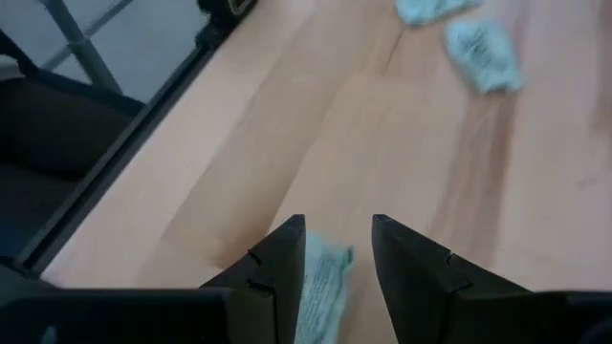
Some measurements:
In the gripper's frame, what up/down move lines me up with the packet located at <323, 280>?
3.0 centimeters down
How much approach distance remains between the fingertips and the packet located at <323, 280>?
0.7 centimeters
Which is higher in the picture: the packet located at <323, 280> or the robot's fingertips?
the robot's fingertips
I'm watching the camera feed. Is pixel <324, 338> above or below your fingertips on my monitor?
below
